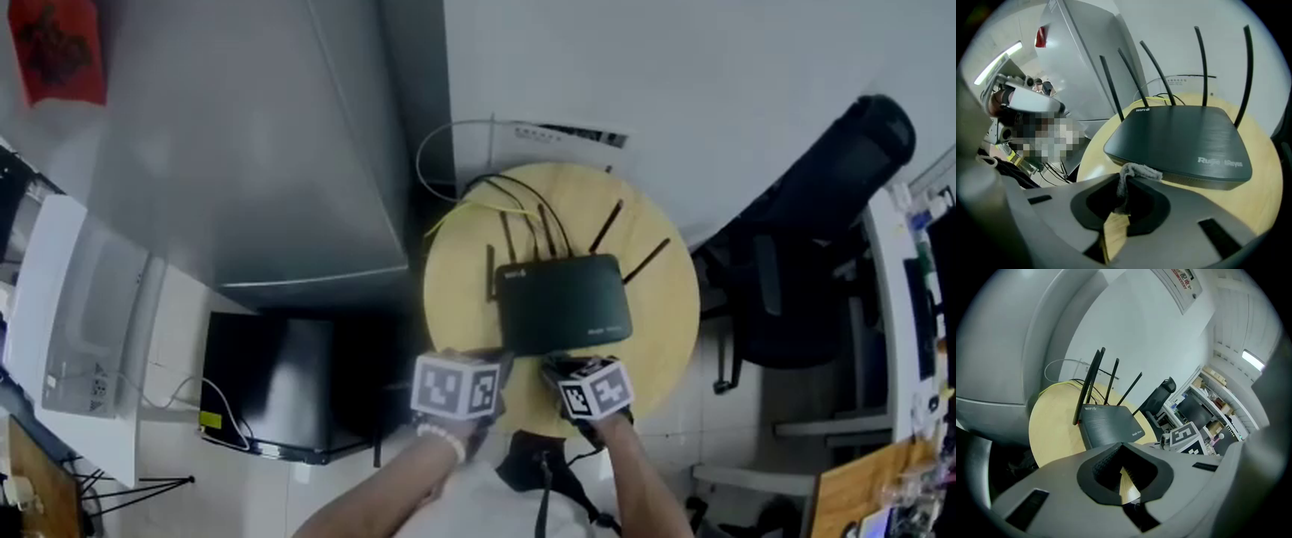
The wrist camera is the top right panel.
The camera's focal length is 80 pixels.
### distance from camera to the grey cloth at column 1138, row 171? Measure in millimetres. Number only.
102

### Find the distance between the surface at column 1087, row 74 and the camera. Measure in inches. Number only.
11.4

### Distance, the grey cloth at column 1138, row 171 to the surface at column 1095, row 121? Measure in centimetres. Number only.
48.3

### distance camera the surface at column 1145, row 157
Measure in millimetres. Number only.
113

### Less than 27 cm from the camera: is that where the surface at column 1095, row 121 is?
No.

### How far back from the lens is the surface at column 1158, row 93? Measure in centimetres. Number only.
46.8

